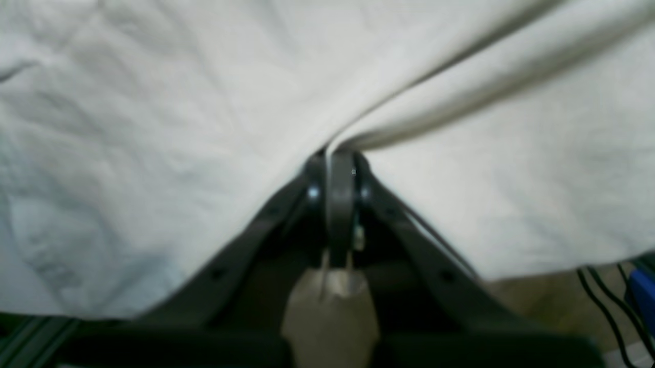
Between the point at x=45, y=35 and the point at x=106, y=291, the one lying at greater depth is the point at x=106, y=291.
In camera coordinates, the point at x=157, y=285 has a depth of 146 mm.
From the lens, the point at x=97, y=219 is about 142 mm away.
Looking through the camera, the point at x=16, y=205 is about 140 mm away.
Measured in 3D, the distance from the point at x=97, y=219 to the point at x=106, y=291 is 41 mm.
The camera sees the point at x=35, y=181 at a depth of 134 mm.
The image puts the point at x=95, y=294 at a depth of 153 mm.
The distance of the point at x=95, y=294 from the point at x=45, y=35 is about 130 mm.
